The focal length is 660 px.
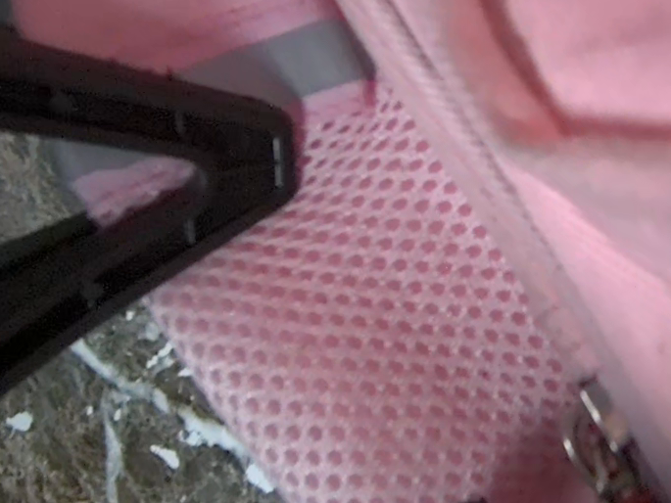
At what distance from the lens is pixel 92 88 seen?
0.327 feet

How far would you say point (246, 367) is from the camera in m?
0.115

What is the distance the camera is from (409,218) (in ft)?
0.353

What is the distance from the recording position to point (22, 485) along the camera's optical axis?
0.725 ft

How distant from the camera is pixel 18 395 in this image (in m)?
0.220

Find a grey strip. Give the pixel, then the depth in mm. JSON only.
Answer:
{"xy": [293, 62], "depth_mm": 110}

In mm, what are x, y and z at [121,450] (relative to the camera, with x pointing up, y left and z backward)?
(-44, 47, -199)

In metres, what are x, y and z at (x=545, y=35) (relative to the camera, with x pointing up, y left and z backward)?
(0.018, -0.019, -0.057)

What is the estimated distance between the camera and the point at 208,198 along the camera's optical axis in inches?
4.38

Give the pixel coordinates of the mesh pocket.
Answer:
(364, 319)

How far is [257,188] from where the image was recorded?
11.4 cm

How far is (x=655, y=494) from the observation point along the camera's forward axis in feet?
0.251

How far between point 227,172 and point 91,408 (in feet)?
0.366

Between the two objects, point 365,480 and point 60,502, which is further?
point 60,502

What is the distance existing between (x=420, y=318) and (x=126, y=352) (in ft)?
0.362

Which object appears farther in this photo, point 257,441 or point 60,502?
point 60,502

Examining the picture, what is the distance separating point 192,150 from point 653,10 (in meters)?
0.075

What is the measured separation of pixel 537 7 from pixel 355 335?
62mm
